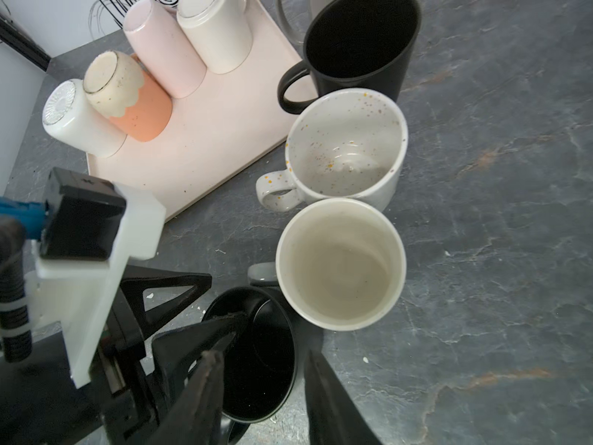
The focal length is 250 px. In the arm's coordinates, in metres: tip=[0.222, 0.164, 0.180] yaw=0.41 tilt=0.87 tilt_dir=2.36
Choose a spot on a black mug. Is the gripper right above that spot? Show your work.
Black mug: pixel (358, 42)
Spot straight below the gripper: (328, 329)
Offset right in the picture ≈ 0.060 m
Offset up in the picture ≈ 0.254 m
Picture right, in the arm's axes = (cos(yaw), sin(yaw)) = (cos(0.41), sin(0.41)) = (0.917, 0.399)
Picture up, in the arm's axes = (-sin(yaw), cos(yaw)) = (-0.399, 0.917)
Move = offset right × picture right + offset up × picture up = 0.060 × (0.917, 0.399) + 0.254 × (-0.399, 0.917) = (-0.046, 0.257) m
Target = tip + move = (0.222, 0.164) + (-0.046, 0.257) = (0.176, 0.421) m
Distance to move = √((-0.046)² + 0.257²) = 0.261 m
Lined up (within 0.02 m)? 0.261 ≥ 0.02, so no
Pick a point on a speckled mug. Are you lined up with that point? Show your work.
Speckled mug: pixel (344, 154)
Spot straight below the gripper: (328, 329)
Offset right in the picture ≈ 0.033 m
Offset up in the picture ≈ 0.170 m
Picture right, in the arm's axes = (cos(yaw), sin(yaw)) = (cos(0.41), sin(0.41)) = (0.917, 0.399)
Picture up, in the arm's axes = (-sin(yaw), cos(yaw)) = (-0.399, 0.917)
Move = offset right × picture right + offset up × picture up = 0.033 × (0.917, 0.399) + 0.170 × (-0.399, 0.917) = (-0.038, 0.169) m
Target = tip + move = (0.222, 0.164) + (-0.038, 0.169) = (0.184, 0.333) m
Distance to move = √((-0.038)² + 0.169²) = 0.173 m
Lined up (within 0.02 m)? 0.173 ≥ 0.02, so no
